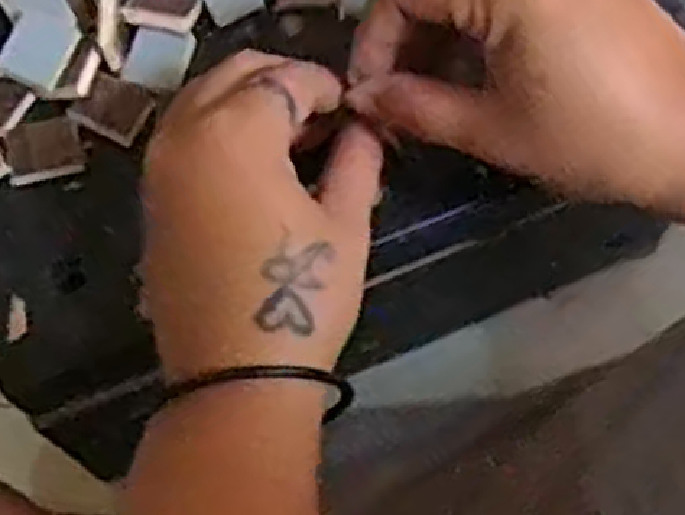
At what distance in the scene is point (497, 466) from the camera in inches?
15.89

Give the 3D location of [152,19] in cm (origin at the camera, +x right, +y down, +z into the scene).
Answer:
(-6.8, -8.5, 39.1)

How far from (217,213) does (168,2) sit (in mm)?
124

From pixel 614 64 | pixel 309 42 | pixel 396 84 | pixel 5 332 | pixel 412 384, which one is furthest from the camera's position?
pixel 412 384

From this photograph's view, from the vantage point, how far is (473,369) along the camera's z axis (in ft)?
1.590

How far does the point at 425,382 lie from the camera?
1.564 feet

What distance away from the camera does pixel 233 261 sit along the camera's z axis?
0.982 feet

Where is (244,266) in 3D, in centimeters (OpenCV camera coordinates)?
(-2.7, 0.3, 29.8)

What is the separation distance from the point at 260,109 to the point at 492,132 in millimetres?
66

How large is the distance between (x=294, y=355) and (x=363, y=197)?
0.063 meters

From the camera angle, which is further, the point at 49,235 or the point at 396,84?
the point at 49,235

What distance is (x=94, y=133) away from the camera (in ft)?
1.251

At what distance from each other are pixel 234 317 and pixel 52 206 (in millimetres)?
110

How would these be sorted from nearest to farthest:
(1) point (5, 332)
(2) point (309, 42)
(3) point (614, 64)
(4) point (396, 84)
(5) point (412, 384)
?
(3) point (614, 64) < (4) point (396, 84) < (1) point (5, 332) < (2) point (309, 42) < (5) point (412, 384)

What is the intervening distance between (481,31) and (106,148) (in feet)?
0.486

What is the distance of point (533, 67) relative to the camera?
0.295 m

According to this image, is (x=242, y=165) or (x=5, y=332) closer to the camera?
(x=242, y=165)

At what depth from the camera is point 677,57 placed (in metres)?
0.295

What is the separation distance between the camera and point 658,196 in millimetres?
296

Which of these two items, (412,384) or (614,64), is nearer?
(614,64)

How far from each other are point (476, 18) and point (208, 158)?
0.083m

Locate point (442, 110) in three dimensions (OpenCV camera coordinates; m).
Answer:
(0.029, -0.043, 0.317)

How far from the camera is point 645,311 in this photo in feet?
1.658
